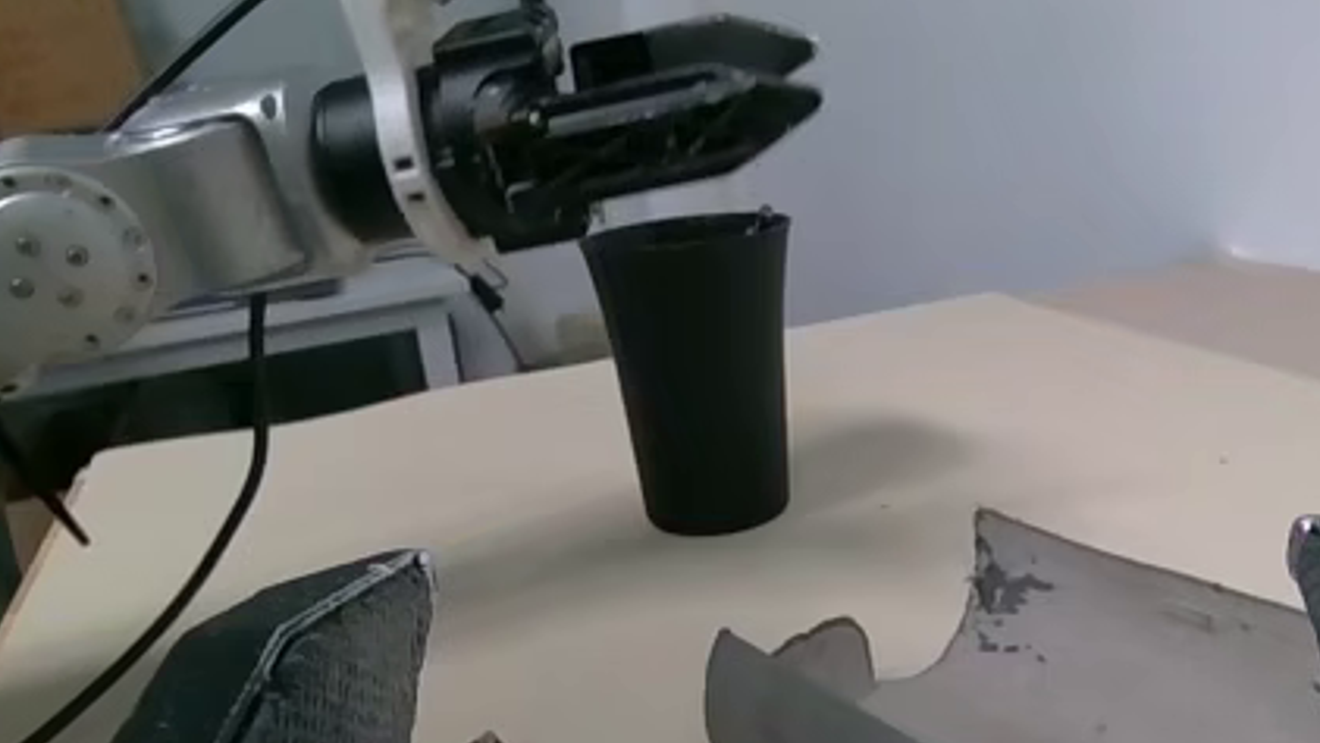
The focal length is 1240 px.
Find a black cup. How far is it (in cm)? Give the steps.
Location: (710, 481)
Edges: (621, 380), (783, 370)
Span in the image = √((783 - 621)² + (380 - 370)²) = 162 px
Physical span ≈ 6.3 cm
Distance = focal length × physical span / span in the image = 1240 × 6.3 / 162 = 48.2 cm
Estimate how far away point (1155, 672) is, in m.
0.31
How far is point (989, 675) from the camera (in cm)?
34.6
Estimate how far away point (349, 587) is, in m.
0.08
